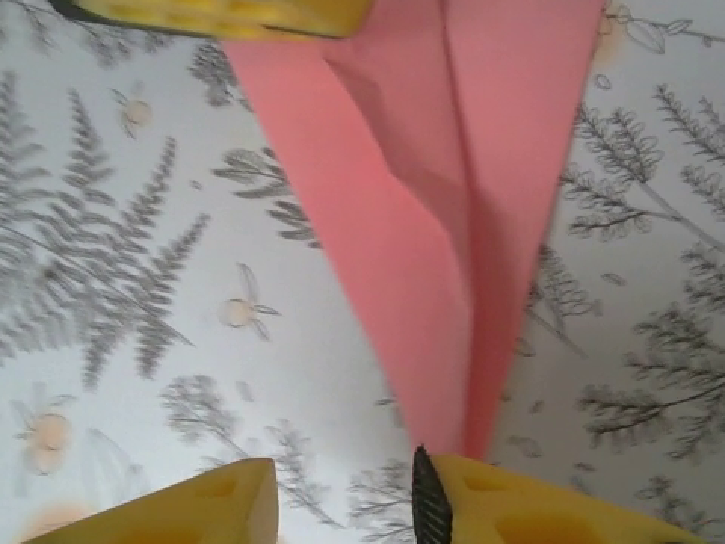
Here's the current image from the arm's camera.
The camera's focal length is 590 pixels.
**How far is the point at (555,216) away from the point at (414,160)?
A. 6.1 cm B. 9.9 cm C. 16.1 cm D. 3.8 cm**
D.

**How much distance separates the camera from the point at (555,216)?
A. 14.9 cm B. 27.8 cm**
A.

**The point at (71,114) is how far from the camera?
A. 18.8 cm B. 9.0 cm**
A.

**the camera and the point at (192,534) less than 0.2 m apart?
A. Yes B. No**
A.

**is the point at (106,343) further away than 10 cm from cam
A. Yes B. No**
A.

